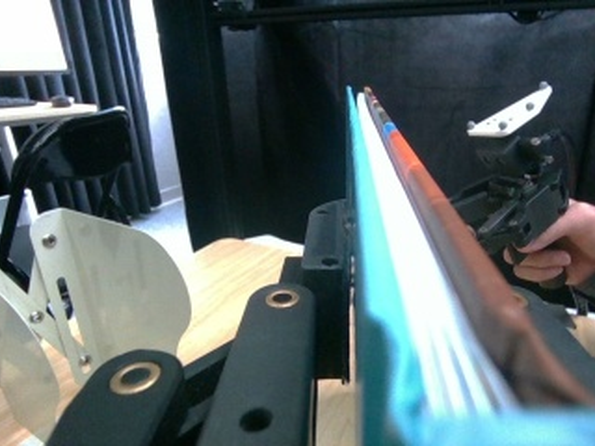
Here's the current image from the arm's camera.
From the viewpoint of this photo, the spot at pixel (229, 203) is 61.5 inches away.
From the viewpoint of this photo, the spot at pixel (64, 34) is 67.2 inches away.
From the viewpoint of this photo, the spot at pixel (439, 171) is 48.0 inches away.
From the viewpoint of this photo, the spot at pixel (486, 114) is 42.9 inches away.
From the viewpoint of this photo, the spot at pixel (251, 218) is 66.0 inches away.
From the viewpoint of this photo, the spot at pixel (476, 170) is 45.2 inches away.
